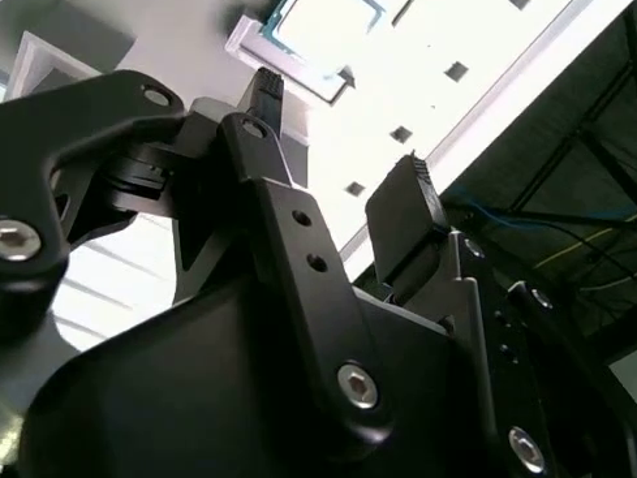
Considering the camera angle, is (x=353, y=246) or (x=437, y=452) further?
(x=353, y=246)

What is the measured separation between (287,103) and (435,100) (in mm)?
73

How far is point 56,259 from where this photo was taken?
0.212 feet

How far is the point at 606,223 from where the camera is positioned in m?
1.034

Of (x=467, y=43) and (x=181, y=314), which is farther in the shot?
(x=467, y=43)

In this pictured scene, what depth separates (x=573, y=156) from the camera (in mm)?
1205

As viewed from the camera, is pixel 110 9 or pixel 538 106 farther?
pixel 538 106

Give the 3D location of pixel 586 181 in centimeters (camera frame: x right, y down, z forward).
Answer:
(63.7, -13.6, 124.7)

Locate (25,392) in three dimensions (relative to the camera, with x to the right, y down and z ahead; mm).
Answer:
(-35, 19, 60)

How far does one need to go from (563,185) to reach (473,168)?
223mm

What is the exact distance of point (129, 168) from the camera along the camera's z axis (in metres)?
0.103

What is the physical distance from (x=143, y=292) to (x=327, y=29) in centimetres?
20.9

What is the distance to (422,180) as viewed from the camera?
0.486ft

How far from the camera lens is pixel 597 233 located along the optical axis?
1.368 metres

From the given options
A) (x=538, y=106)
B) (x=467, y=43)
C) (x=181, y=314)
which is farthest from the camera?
(x=538, y=106)

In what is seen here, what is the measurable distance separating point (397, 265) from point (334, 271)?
0.187 feet

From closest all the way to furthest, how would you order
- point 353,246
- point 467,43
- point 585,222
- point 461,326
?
point 461,326, point 467,43, point 353,246, point 585,222

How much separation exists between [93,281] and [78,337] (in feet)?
0.200

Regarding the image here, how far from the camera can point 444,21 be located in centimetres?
23.0

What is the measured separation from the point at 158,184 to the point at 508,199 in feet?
4.220

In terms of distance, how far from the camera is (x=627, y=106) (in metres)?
1.130

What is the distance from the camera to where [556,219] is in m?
1.103

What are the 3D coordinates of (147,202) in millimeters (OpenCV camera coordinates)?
(-36, -8, 108)
